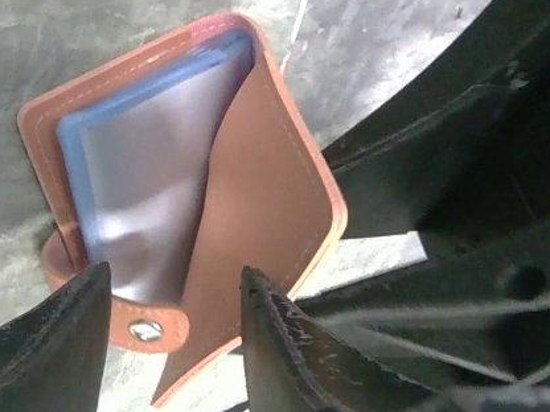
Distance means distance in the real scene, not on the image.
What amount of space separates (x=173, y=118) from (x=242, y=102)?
0.02m

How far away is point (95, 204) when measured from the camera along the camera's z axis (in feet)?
0.53

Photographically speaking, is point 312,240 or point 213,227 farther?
point 213,227

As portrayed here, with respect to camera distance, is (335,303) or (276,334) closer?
(276,334)

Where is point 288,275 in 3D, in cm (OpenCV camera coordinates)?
(0.3, 1.8, 15.0)

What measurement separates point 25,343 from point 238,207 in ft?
0.29

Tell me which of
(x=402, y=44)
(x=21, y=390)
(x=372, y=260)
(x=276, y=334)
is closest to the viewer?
(x=21, y=390)

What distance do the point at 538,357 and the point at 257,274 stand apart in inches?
3.17

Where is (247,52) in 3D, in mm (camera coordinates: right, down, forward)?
(-9, -46, 170)

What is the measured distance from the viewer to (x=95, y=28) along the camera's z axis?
0.482 ft

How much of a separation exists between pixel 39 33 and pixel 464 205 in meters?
0.14

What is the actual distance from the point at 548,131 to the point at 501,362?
6.4 cm

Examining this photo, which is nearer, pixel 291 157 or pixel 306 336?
pixel 306 336

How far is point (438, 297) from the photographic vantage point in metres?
0.14

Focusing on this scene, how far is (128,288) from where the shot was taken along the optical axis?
0.18 metres

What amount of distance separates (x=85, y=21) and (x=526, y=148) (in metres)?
0.13

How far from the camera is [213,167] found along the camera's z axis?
0.18m

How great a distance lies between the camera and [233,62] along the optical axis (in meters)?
0.17

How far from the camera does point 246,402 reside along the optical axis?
321mm

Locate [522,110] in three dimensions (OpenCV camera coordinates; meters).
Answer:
(0.068, -0.027, 0.169)

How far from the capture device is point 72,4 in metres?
0.14

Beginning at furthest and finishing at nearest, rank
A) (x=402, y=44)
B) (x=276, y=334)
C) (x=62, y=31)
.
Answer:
(x=402, y=44) → (x=62, y=31) → (x=276, y=334)

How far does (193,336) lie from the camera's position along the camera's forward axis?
0.17 metres
